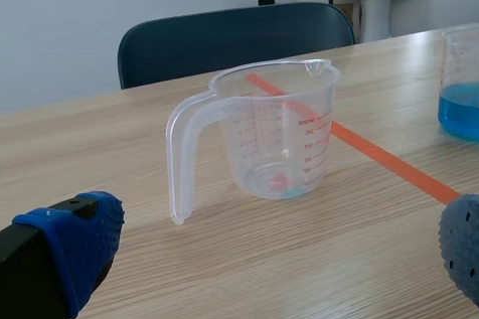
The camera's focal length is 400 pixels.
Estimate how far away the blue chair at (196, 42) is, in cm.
71.7
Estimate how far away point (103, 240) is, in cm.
10.2
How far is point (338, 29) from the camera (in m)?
0.718
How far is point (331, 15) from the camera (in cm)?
72.2
